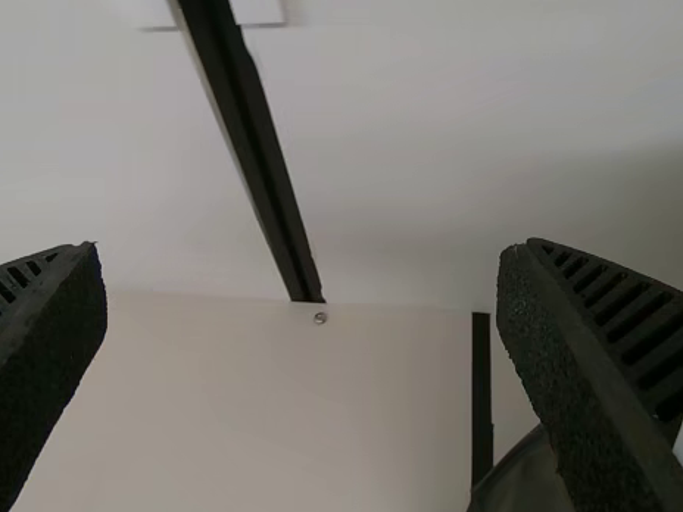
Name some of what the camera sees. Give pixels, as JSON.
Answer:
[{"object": "bag", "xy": [526, 508]}]

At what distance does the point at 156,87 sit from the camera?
0.40 m

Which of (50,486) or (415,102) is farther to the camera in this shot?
(50,486)

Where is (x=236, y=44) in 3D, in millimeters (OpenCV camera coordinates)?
(-67, -135, 361)

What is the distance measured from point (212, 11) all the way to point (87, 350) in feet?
0.93

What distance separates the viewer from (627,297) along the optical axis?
91 millimetres

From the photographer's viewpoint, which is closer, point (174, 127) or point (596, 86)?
point (596, 86)

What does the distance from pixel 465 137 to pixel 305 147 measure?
12.0 centimetres

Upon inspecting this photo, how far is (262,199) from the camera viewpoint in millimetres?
497

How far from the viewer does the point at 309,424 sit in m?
0.57

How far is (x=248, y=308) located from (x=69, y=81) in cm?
31.6

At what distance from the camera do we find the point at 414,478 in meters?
0.53

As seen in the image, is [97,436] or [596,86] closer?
[596,86]

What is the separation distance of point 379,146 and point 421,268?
167 mm

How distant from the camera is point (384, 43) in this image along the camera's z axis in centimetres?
34.5

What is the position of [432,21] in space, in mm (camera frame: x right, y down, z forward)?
(53, -137, 328)

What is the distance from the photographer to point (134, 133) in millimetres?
450

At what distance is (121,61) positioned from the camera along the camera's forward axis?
38.7 centimetres
